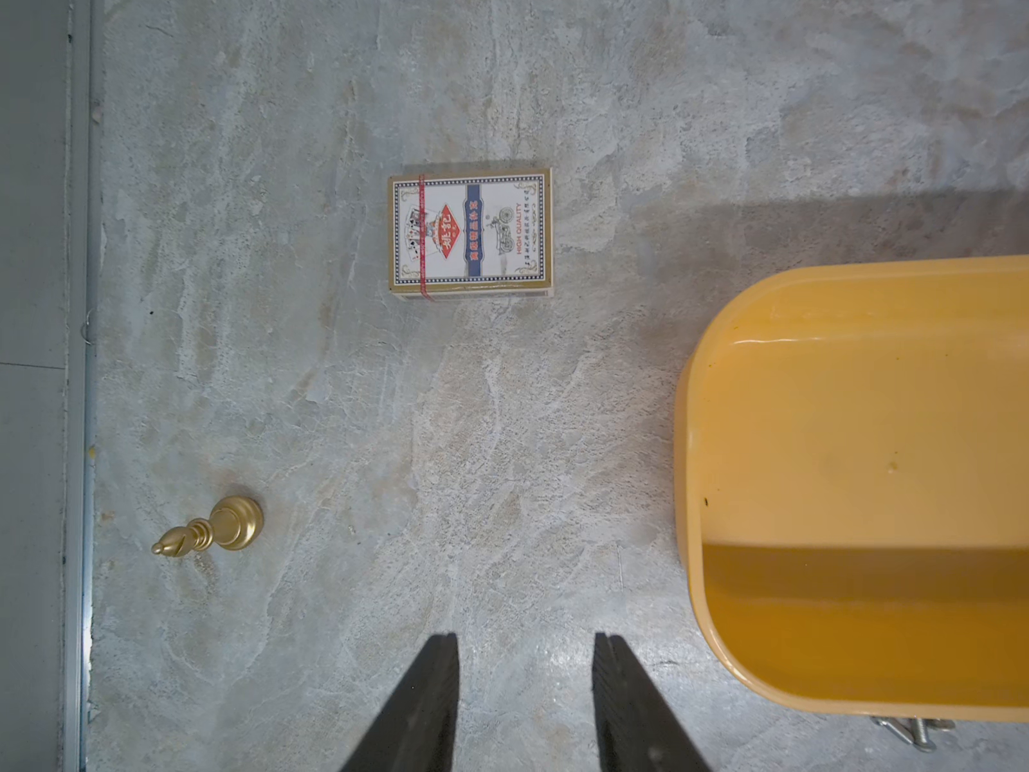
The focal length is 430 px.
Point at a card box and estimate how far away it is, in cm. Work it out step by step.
Location: (471, 231)
Opposite edges: (389, 237), (551, 231)
Apparent size = sqrt((551 - 389)^2 + (237 - 231)^2) = 162 px
Physical size ≈ 8.5 cm
Depth = focal length * physical size / apparent size = 430 * 8.5 / 162 = 22.6 cm
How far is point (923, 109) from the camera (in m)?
0.223
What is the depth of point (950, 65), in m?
0.222
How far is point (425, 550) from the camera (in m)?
0.245
